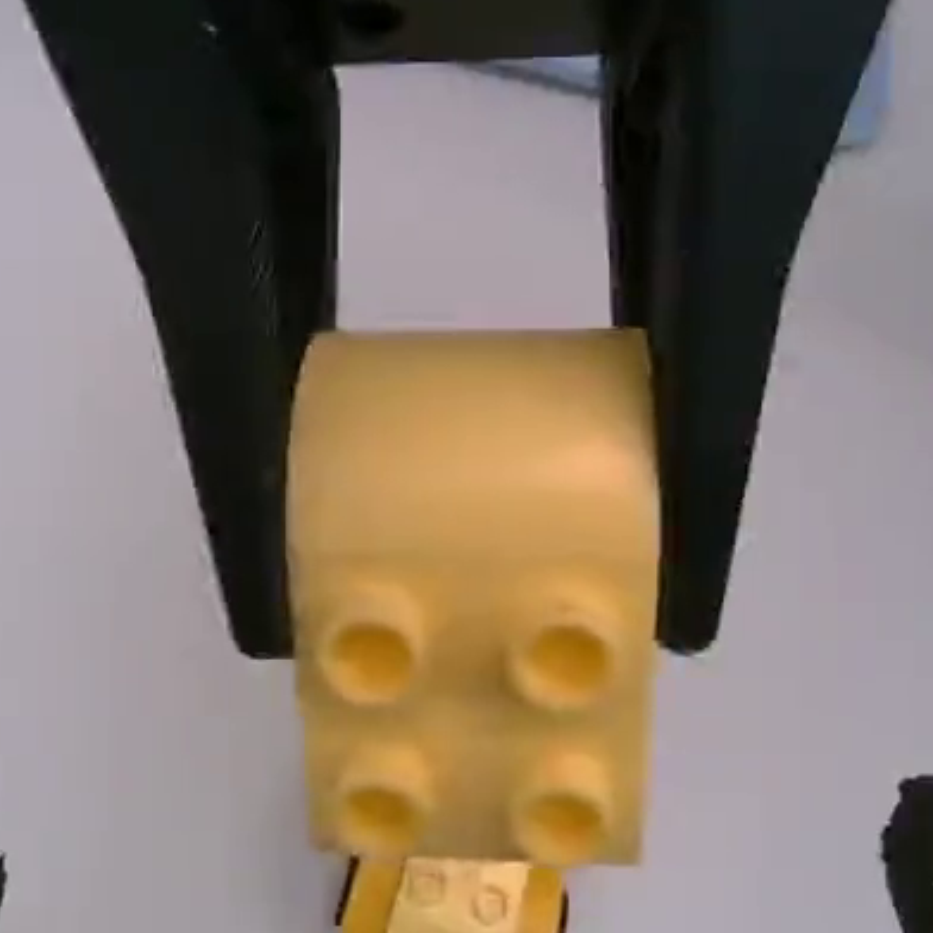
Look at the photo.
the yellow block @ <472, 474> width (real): 30 mm.
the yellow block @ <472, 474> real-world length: 48 mm.
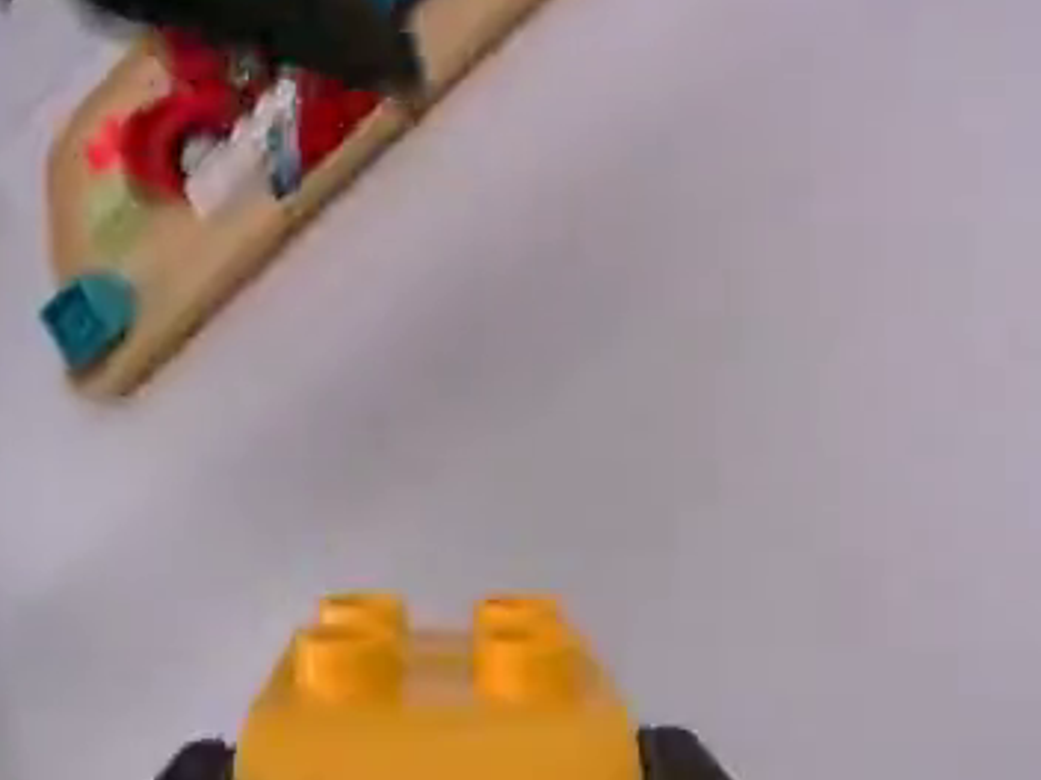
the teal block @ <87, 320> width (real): 43 mm.
